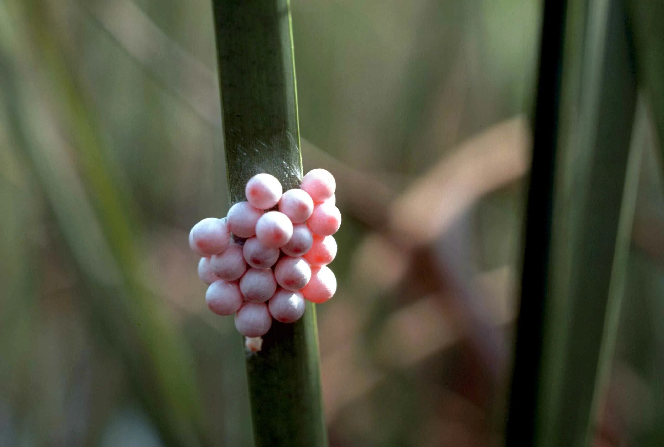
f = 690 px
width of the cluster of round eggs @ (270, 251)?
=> 17 mm.
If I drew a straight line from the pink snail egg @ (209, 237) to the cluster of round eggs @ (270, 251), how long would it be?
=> 7 mm.
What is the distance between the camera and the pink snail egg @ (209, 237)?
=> 79 mm.
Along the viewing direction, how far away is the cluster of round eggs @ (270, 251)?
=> 80 mm.
